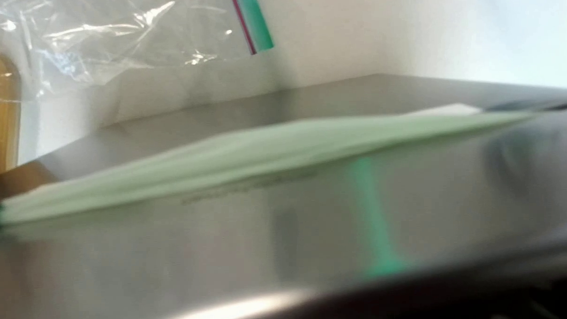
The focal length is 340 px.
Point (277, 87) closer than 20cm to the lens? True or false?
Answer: False.
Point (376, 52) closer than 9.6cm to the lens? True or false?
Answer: False.
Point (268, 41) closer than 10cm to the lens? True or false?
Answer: False.
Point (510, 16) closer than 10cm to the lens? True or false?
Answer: False.
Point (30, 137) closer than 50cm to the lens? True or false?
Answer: True.
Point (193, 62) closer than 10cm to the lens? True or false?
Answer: False.
